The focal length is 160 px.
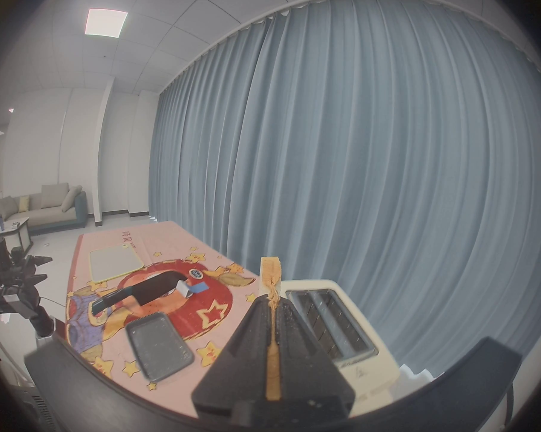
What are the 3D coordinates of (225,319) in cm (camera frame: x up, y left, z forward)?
(-25.3, 11.2, 32.7)

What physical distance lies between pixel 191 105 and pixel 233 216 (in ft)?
5.44

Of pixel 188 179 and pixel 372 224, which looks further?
pixel 188 179

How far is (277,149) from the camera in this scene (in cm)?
104.1

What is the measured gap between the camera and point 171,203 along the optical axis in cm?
213.5

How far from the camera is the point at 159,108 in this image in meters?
2.49

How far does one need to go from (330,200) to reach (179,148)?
2025 mm

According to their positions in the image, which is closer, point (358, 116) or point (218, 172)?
point (358, 116)

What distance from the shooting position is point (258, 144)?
1073mm

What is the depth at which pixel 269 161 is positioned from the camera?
3.480 ft

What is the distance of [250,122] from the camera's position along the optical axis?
3.500 feet

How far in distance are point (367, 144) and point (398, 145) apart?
161mm

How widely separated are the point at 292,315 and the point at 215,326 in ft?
1.11

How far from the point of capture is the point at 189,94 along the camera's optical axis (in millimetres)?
1656

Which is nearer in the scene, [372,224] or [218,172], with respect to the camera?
[372,224]

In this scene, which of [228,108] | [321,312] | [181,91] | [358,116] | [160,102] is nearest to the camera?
[321,312]

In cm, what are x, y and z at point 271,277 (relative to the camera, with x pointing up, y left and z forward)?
(-4.0, -0.1, 9.7)

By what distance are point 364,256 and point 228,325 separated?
72.3 cm

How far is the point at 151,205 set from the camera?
2.86 metres

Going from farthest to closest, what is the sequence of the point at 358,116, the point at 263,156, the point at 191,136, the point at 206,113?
the point at 191,136, the point at 206,113, the point at 263,156, the point at 358,116

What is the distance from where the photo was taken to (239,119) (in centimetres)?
111.9

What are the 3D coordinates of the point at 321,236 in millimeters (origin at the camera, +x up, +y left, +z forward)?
(-122, -302, 886)

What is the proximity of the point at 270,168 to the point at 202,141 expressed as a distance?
94.5 cm
